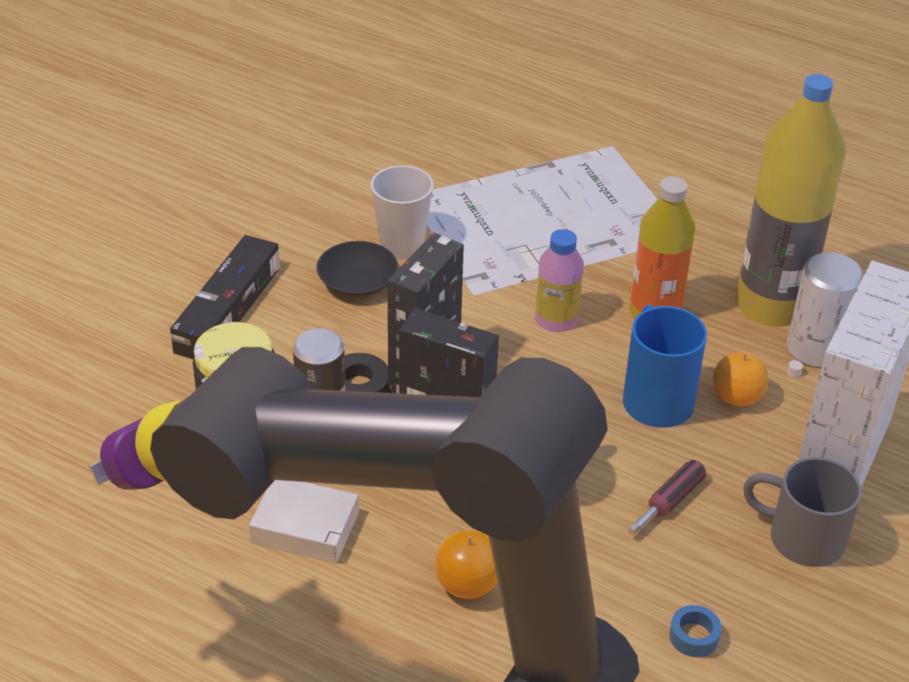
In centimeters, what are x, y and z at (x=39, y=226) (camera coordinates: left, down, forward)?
(51.7, -14.3, 194.7)

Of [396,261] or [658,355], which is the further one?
[396,261]

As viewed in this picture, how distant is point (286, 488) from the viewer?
1.598 m

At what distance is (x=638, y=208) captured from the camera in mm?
2001

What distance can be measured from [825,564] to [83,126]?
114.4 cm

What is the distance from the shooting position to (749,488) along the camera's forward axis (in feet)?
5.201

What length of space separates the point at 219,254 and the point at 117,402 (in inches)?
10.65

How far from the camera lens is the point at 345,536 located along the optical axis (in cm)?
157.4

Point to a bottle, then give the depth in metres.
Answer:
(791, 204), 1.720 metres

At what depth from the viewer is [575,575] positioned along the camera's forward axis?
117.2 cm

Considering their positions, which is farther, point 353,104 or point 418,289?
point 353,104

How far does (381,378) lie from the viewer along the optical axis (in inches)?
68.21

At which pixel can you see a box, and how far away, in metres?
(226, 292), 1.801 metres

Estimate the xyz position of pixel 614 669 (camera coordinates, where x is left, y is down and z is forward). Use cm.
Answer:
(-13.0, 26.6, 126.6)

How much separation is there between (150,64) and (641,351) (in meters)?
0.940

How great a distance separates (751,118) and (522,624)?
1150 millimetres

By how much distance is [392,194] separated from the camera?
1.913m

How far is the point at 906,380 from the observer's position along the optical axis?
1.777 m

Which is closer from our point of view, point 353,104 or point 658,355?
point 658,355
